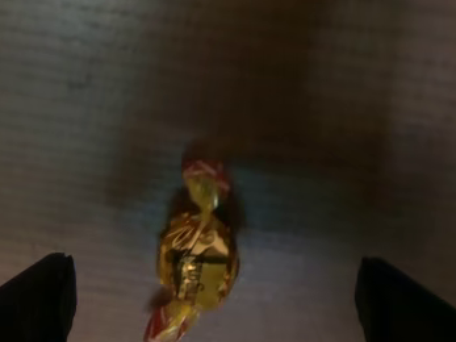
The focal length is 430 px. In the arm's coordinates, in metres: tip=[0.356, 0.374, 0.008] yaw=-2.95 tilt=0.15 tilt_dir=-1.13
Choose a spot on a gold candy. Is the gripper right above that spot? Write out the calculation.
Gold candy: pixel (195, 253)
Going straight down, the gripper lands at: (223, 240)
Offset right in the picture ≈ -0.007 m
Offset up in the picture ≈ -0.003 m
Picture right, in the arm's axes = (cos(yaw), sin(yaw)) = (cos(-2.95), sin(-2.95)) = (-0.982, -0.190)
Picture up, in the arm's axes = (-sin(yaw), cos(yaw)) = (0.190, -0.982)
Move = offset right × picture right + offset up × picture up = -0.007 × (-0.982, -0.190) + (-0.003) × (0.190, -0.982) = (0.006, 0.004) m
Target = tip + move = (0.356, 0.374) + (0.006, 0.004) = (0.362, 0.378) m
Length of the move = √(0.006² + 0.004²) = 0.007 m
Lined up (within 0.02 m)? 0.007 < 0.02, so yes
